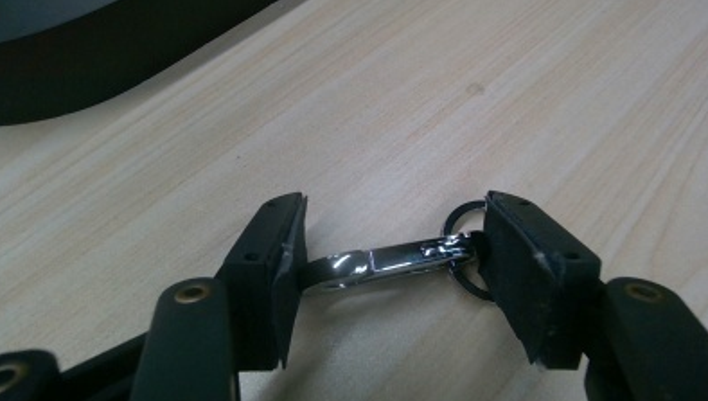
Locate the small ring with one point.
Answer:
(451,216)

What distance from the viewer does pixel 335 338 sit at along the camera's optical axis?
10.2 cm

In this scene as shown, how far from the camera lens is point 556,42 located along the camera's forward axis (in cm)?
15.0

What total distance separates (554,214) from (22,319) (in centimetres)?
15.3

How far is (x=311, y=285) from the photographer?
0.276 feet

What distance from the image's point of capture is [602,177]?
124mm

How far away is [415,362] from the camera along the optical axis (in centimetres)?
10.0

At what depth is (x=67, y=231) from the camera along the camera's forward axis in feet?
0.377

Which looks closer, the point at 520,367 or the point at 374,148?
the point at 520,367

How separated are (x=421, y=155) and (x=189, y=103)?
0.082 meters

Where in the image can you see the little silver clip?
(385, 258)

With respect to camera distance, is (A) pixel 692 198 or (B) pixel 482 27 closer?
(A) pixel 692 198

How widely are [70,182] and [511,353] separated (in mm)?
139

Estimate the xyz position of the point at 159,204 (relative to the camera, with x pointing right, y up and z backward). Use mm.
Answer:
(-59, -1, -119)

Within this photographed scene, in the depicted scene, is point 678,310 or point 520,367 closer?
point 678,310

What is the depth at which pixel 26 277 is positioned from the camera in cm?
10.9

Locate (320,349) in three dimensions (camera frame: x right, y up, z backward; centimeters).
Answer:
(-0.9, -3.9, -10.1)

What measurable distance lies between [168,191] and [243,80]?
4.8cm

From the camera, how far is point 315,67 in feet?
0.469
